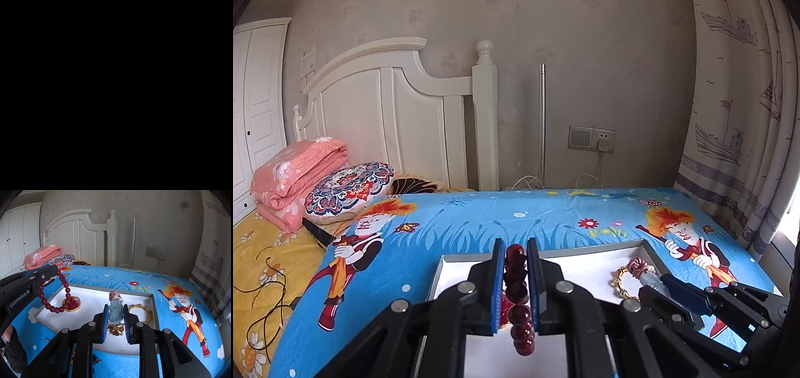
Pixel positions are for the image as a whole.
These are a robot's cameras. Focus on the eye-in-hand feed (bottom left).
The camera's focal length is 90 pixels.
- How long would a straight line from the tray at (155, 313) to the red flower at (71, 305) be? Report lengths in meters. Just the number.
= 0.210
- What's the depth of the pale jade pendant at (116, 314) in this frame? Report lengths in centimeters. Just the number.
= 11.7
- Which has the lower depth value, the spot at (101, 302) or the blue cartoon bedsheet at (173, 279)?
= spot at (101, 302)
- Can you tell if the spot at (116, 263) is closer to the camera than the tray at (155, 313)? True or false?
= False
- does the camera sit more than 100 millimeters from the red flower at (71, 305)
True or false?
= True
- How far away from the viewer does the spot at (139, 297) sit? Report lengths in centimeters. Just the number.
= 25.0
